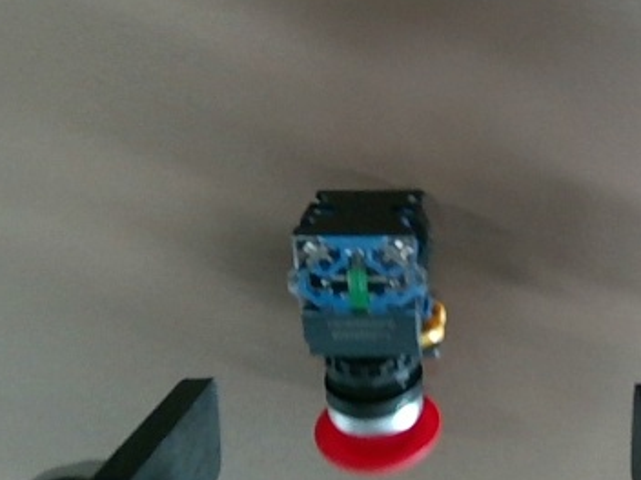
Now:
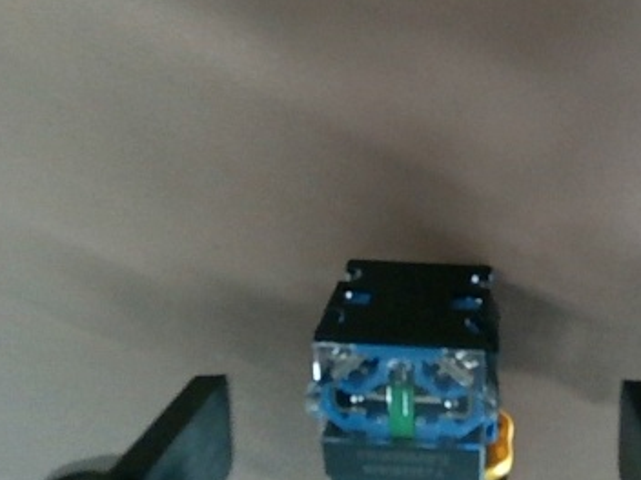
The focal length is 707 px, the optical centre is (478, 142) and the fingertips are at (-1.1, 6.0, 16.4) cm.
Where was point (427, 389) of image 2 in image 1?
[376, 270]
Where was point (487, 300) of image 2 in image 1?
[418, 210]
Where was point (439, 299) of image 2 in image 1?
[383, 209]
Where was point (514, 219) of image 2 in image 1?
[438, 154]
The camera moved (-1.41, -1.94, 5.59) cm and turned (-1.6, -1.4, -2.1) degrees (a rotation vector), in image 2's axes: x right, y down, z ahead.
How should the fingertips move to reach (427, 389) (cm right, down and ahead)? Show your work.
In image 1: (376, 270)
Lens distortion: small
Corrected for the turn = (376, 270) rotated by (1.6, 1.4, 2.1) degrees = (390, 246)
Shift in y = 246 − 389 = -143 px
Pixels from centre = 246 − 142 = 104 px
Depth = (focal length × move down − pixels from centre × move ahead) / shift = (707 × (-1.94) − 104 × 5.59) / (-143) = (-1371.58 − 581.36) / (-143) = -1952.94 / (-143) = 13.7 cm
Right of the camera = (x − centre x) × depth / focal length = (427 − 478) × 13.7 / 707 = -1.0 cm
Down from the camera = (y − centre y) × depth / focal length = (389 − 142) × 13.7 / 707 = 4.8 cm
Offset = (right, down, depth) − fingertips = (-1.0, 4.8, 13.7) − (-1.1, 6.0, 16.4) = (0.1, -1.2, -2.7) cm
Between the fingers? maybe
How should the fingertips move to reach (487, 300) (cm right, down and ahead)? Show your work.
In image 1: (418, 210)
Lens distortion: small
Corrected for the turn = (418, 210) rotated by (1.6, 1.4, 2.1) degrees = (433, 188)
Shift in y = 188 − 300 = -112 px
Pixels from centre = 188 − 142 = 46 px
Depth = (focal length × move down − pixels from centre × move ahead) / shift = (707 × (-1.94) − 46 × 5.59) / (-112) = (-1371.58 − 257.14) / (-112) = -1628.72 / (-112) = 14.5 cm
Right of the camera = (x − centre x) × depth / focal length = (487 − 478) × 14.5 / 707 = 0.2 cm
Down from the camera = (y − centre y) × depth / focal length = (300 − 142) × 14.5 / 707 = 3.2 cm
Offset = (right, down, depth) − fingertips = (0.2, 3.2, 14.5) − (-1.1, 6.0, 16.4) = (1.3, -2.8, -1.9) cm
Between the fingers? no
